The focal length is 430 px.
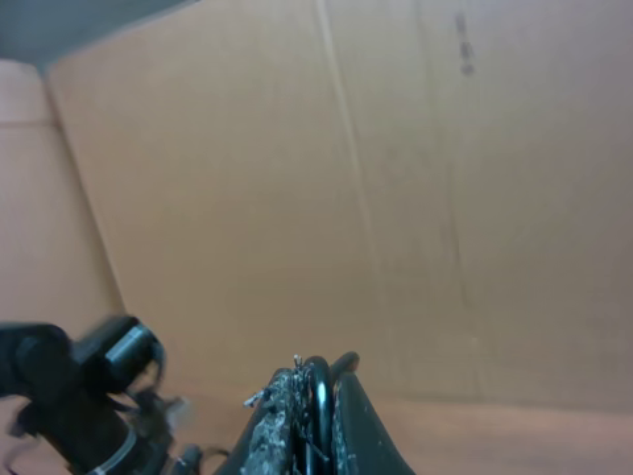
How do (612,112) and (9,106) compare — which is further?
(9,106)

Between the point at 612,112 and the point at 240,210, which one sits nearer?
the point at 612,112

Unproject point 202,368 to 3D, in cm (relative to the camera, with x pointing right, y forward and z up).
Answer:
(-26.9, 102.1, -31.0)

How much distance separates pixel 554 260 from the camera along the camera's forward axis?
58.1 cm

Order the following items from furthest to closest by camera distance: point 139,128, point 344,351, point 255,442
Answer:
point 139,128, point 344,351, point 255,442

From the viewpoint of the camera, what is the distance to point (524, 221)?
58.5 cm

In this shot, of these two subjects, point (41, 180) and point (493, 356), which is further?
point (41, 180)

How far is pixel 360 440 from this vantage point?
0.06 m

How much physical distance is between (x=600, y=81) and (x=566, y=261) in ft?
0.77

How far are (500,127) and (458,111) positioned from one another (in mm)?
61

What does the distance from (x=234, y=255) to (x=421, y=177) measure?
0.41m

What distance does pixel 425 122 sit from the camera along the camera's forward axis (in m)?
0.61

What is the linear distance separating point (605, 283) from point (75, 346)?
2.109ft

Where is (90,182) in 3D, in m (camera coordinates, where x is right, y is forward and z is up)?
(-0.536, 1.026, 0.130)

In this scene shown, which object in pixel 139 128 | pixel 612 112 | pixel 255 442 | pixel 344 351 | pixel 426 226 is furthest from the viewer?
pixel 139 128

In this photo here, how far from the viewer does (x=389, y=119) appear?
25.04 inches

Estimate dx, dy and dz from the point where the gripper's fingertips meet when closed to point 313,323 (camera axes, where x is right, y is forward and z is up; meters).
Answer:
(-0.008, 0.725, -0.131)

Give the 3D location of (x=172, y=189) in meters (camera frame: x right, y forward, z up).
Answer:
(-0.300, 0.898, 0.100)

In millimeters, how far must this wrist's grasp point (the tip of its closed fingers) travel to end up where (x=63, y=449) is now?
421

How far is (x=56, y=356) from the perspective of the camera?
15.09 inches

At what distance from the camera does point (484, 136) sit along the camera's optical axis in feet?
1.90

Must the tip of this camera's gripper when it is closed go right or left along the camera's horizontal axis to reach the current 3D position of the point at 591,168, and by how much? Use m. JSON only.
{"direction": "right", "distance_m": 0.346}

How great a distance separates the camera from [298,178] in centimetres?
74.3

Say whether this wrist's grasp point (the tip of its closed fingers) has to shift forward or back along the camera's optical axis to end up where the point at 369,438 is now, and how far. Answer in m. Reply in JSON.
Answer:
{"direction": "back", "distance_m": 0.032}

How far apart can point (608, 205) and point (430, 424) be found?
0.42 m

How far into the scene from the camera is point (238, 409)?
2.868 ft

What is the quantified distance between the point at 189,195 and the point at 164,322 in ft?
1.14
